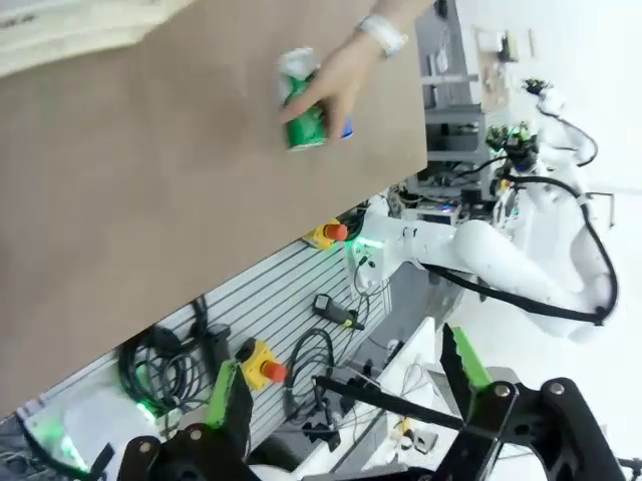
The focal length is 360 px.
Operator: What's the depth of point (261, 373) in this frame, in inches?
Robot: 26.4
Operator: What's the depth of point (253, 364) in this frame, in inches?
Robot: 26.1
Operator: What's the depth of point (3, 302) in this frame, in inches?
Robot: 9.5
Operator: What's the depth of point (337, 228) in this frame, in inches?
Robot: 30.8
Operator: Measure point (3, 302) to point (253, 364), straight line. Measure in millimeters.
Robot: 485
